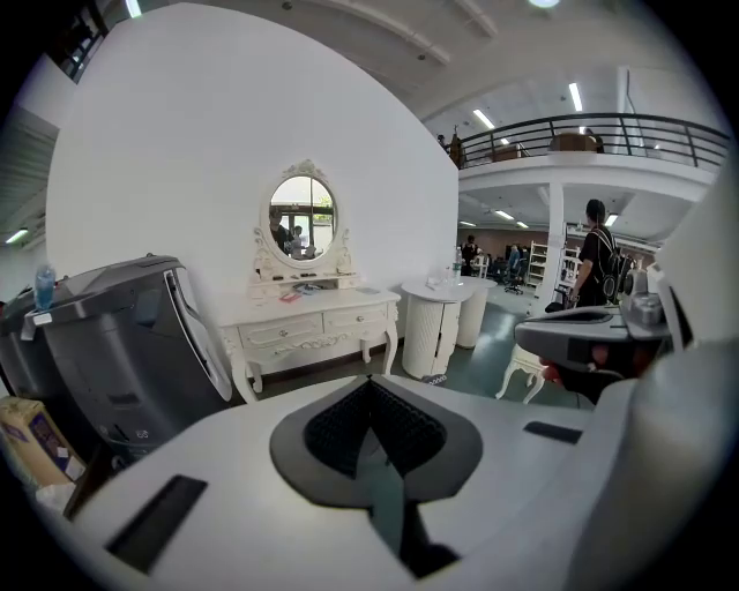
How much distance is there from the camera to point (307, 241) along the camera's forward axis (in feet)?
3.64

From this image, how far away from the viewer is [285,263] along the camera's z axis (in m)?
1.05

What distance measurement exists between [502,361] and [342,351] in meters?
1.65

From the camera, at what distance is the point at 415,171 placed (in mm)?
1388

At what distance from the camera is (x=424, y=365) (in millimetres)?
1293

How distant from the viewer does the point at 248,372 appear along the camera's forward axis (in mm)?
1065

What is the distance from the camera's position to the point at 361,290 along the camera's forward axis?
1159mm

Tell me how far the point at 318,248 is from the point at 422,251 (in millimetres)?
1018

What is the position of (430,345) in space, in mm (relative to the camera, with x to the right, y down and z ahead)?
(464, 392, 1233)

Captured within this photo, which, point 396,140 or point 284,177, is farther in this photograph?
point 396,140

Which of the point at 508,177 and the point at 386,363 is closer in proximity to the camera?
the point at 386,363

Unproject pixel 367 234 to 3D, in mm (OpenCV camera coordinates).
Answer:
(-2, -452, 1298)

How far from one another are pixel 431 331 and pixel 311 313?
0.85 m

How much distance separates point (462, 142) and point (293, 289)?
514.1cm

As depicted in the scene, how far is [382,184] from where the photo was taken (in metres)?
1.25

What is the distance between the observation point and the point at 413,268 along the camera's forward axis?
165.1 cm

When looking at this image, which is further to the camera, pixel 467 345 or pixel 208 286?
pixel 467 345

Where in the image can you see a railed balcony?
(599,124)
